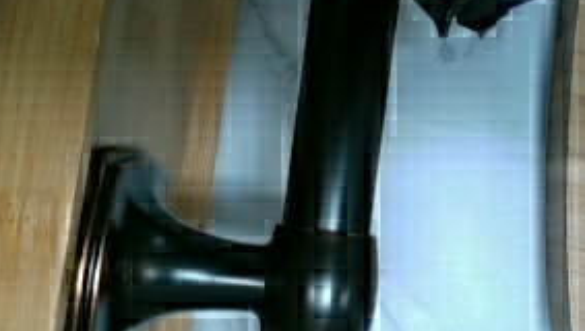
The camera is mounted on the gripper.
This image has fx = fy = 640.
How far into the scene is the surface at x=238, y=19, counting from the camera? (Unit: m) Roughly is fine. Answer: 0.23 m
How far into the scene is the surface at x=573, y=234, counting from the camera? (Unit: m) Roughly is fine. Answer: 0.21 m
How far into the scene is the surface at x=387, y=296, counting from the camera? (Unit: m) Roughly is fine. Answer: 0.23 m
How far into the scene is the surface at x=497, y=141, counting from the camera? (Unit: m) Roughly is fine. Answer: 0.22 m
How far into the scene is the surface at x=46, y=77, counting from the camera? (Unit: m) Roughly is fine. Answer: 0.11 m
